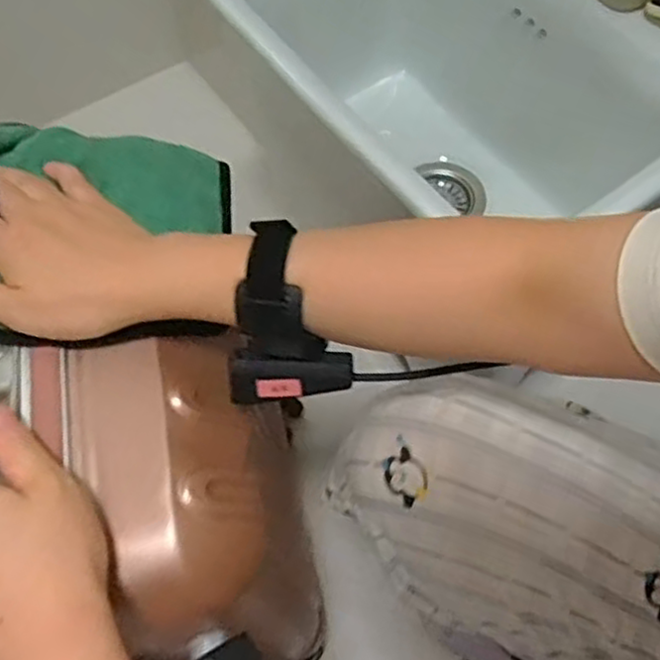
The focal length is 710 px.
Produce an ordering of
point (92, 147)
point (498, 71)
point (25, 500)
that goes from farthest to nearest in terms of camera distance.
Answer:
point (498, 71)
point (92, 147)
point (25, 500)

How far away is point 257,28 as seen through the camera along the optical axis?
62.1 centimetres

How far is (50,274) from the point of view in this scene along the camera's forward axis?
39.2cm

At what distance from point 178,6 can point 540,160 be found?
25.76 inches

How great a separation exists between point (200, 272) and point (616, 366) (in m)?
0.215

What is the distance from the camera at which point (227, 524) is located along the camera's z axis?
39.2 centimetres

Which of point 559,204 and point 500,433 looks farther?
point 559,204

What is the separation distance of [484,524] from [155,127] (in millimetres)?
855

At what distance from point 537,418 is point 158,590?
9.46 inches

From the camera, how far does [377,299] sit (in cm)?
35.7

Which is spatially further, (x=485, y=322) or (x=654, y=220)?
(x=485, y=322)

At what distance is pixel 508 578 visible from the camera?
0.426m

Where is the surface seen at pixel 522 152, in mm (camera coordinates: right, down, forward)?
(223, -206, 781)

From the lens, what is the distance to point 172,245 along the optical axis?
397mm

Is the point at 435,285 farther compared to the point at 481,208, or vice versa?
the point at 481,208

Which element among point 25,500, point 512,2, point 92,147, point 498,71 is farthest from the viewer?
point 498,71

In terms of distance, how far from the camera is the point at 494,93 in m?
0.760

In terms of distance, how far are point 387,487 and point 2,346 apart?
0.236m

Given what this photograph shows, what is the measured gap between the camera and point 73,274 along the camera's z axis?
0.391 metres

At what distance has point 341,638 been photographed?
0.903 metres

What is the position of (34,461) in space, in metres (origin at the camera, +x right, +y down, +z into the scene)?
(-0.138, 0.061, 0.353)

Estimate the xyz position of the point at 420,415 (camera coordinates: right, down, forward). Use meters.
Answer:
(0.059, 0.052, 0.440)

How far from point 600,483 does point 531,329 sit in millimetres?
143
